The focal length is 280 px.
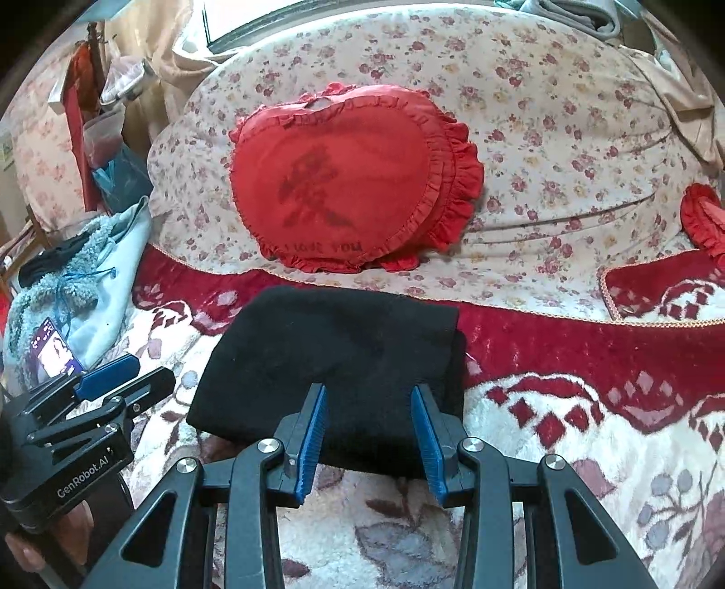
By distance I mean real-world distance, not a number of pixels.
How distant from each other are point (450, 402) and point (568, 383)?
0.13 meters

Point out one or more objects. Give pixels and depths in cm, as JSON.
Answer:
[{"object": "pants", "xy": [335, 362], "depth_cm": 21.0}]

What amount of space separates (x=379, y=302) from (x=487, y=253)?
293 millimetres

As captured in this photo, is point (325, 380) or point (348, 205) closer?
point (325, 380)

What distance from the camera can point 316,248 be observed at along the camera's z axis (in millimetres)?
426

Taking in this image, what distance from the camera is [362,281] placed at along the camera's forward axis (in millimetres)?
418

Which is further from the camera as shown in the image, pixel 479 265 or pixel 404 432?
pixel 479 265

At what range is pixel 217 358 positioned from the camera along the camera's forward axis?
22.5 cm

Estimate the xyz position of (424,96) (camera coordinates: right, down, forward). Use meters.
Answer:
(0.085, -0.320, 0.296)

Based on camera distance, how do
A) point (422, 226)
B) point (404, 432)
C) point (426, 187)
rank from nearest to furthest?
point (404, 432) < point (426, 187) < point (422, 226)

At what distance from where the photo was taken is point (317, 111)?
307 mm

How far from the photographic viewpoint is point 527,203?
375 mm

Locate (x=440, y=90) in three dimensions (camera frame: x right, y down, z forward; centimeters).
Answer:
(13.7, -41.9, 36.4)

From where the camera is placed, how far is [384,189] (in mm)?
354

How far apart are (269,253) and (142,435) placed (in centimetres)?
40.0

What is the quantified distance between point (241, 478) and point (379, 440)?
4.74 inches

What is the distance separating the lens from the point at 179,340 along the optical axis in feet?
1.02

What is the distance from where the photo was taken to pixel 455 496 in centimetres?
6.5
